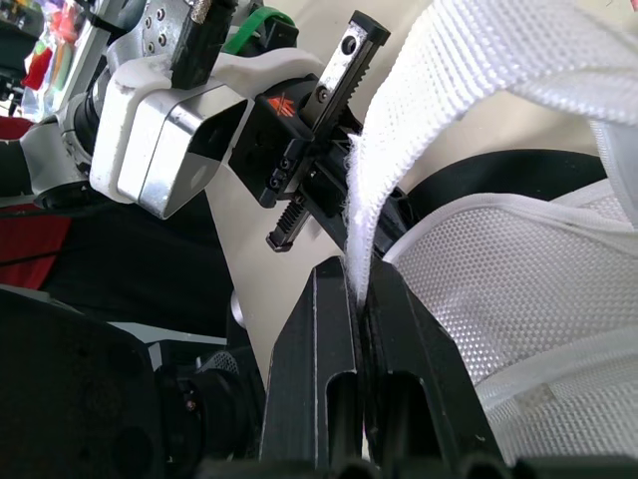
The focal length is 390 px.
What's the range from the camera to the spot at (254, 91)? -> 6.2 in
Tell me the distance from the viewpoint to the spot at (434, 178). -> 7.3 in
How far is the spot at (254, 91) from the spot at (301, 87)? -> 0.8 in
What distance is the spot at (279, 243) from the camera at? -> 8.3 in
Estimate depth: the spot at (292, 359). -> 2.5 in
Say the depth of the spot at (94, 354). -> 10.3 in
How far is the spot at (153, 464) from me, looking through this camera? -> 10.0 in
